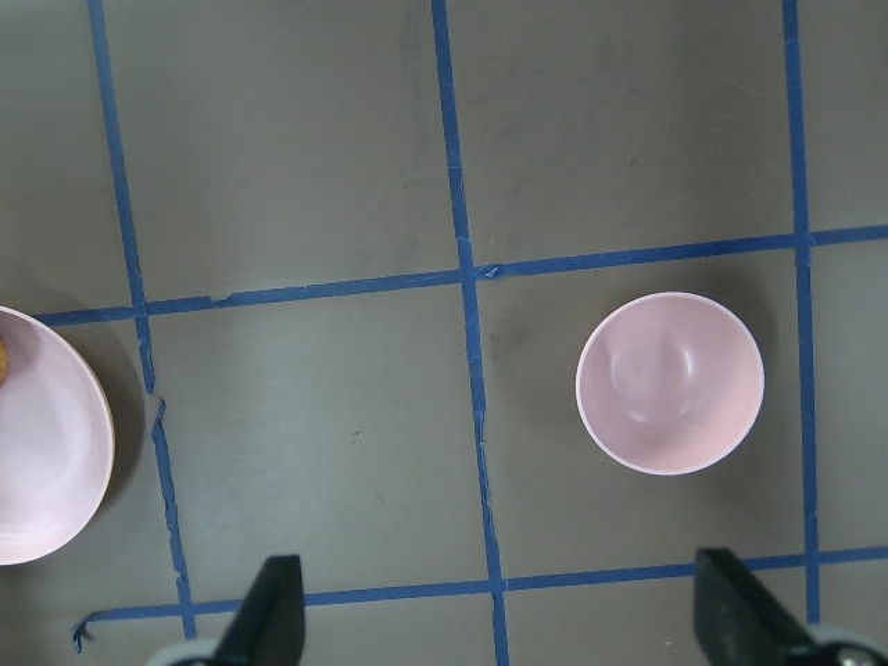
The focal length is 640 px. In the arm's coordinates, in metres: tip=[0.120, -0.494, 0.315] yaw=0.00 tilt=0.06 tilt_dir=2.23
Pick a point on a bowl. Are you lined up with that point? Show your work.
Bowl: at (670, 373)
Spot straight below the gripper: (482, 388)
Gap right in the picture: about 0.135 m
Gap up in the picture: about 0.010 m
Picture right, in the arm's axes = (cos(yaw), sin(yaw)) = (cos(0.00), sin(0.00)) = (1.000, 0.000)
Picture up, in the arm's axes = (-sin(yaw), cos(yaw)) = (0.000, 1.000)
Move = gap right * picture right + gap up * picture up = 0.135 * (1.000, 0.000) + 0.010 * (0.000, 1.000) = (0.135, 0.010) m
New position = tip + move = (0.120, -0.494) + (0.135, 0.010) = (0.255, -0.484) m
Length of the move = sqrt(0.135^2 + 0.010^2) = 0.135 m
Lined up (within 0.02 m)? 0.135 >= 0.02, so no
